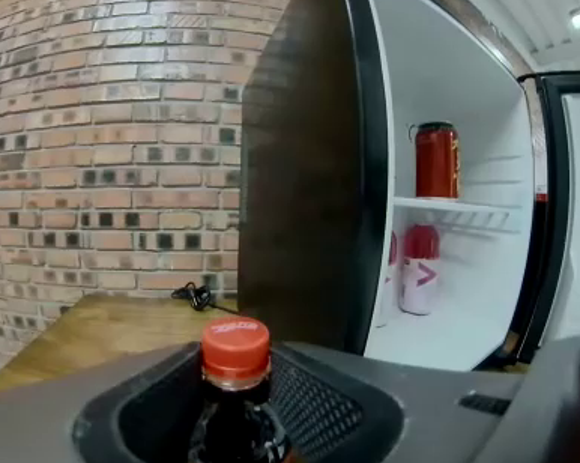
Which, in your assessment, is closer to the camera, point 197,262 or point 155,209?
point 155,209

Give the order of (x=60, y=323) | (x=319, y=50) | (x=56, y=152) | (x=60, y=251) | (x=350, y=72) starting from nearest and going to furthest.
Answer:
1. (x=350, y=72)
2. (x=319, y=50)
3. (x=60, y=323)
4. (x=56, y=152)
5. (x=60, y=251)

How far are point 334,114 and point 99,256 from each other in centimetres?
67.1

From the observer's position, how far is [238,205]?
621mm

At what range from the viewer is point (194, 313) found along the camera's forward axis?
45.3 centimetres

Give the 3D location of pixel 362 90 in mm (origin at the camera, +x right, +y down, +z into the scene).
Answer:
(49, -85, 130)

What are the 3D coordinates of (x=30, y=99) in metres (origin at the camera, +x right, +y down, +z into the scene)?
(-0.725, -0.404, 0.324)

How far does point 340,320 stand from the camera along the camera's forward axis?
0.506 feet

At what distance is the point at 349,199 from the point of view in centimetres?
14.6

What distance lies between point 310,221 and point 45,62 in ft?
2.889

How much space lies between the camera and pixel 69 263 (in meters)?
0.457

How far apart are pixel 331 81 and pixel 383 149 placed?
6.2cm

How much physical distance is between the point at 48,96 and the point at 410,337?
1.051 meters

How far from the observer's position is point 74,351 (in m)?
0.243

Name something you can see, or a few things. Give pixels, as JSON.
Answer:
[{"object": "cola bottle", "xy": [236, 445]}]

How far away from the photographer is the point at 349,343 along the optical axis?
15.1 centimetres

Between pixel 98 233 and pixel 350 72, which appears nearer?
pixel 350 72

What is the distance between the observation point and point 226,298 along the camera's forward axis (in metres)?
0.640
